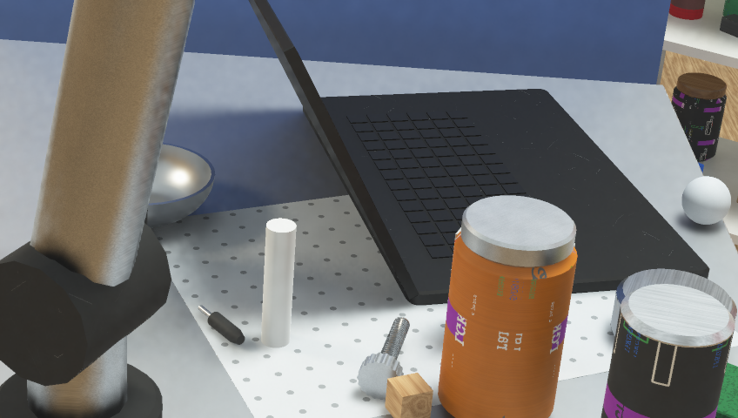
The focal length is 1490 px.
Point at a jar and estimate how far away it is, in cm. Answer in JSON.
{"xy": [507, 309], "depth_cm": 89.8}
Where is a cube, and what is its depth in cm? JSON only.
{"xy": [408, 396], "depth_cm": 93.9}
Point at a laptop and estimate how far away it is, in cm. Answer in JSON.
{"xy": [470, 163], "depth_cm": 127.2}
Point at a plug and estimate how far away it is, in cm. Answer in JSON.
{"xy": [224, 326], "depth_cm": 101.9}
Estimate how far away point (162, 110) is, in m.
0.775
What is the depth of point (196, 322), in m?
1.039
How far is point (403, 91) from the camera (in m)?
1.437
